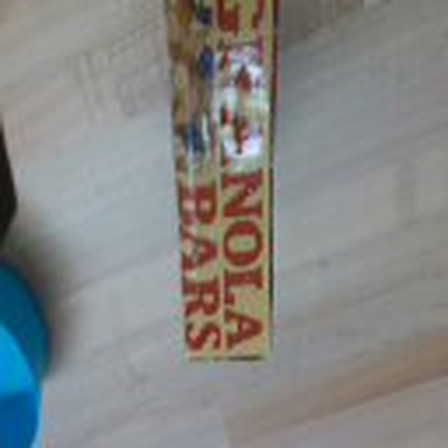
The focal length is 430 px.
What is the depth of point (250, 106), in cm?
13.1
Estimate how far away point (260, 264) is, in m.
0.145
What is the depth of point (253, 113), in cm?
13.2
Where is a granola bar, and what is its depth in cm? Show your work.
Pixel: (222, 194)
Edge pixels: (176, 180), (271, 180)
Size in the image = 271 - 176 = 95 px
Real size ~ 3.0 cm
Distance = focal length * real size / size in the image = 430 * 3.0 / 95 = 13.6 cm
